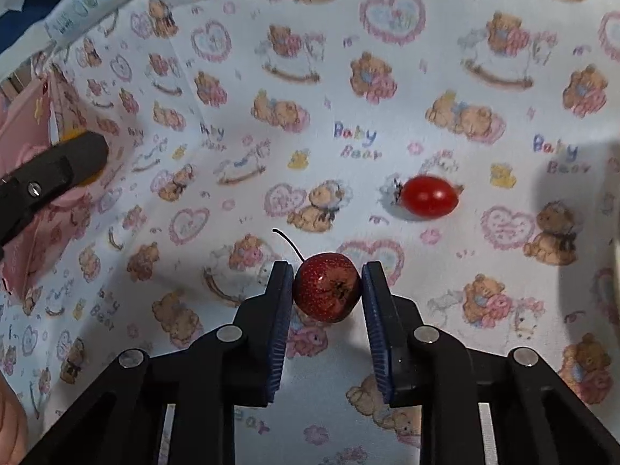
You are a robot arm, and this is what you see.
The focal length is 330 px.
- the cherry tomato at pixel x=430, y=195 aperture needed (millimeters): 22
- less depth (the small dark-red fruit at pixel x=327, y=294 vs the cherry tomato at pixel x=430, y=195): small dark-red fruit
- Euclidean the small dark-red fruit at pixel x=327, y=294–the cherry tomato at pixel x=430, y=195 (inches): 2.9
